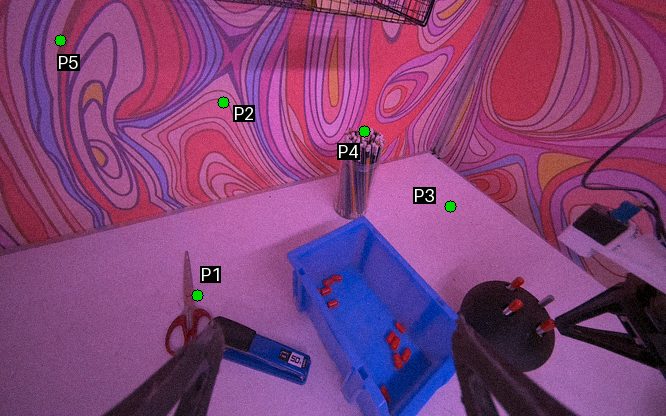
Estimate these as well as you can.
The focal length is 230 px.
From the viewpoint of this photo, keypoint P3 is 25 inches away.
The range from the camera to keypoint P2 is 18 inches.
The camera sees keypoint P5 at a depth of 13 inches.
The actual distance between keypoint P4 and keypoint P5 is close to 18 inches.
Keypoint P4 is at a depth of 18 inches.
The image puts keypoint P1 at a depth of 16 inches.
